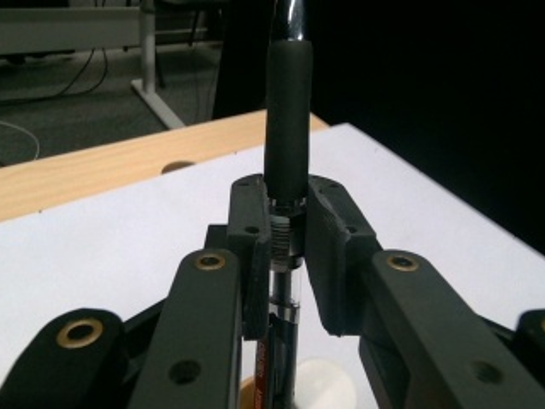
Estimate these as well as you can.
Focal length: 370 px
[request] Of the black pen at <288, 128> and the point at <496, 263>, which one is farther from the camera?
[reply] the point at <496, 263>
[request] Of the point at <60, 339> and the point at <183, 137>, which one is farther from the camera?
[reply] the point at <183, 137>
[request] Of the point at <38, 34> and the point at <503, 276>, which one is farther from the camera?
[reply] the point at <38, 34>
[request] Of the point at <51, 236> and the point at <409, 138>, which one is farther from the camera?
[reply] the point at <409, 138>
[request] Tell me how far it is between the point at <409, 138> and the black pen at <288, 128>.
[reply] 86 centimetres
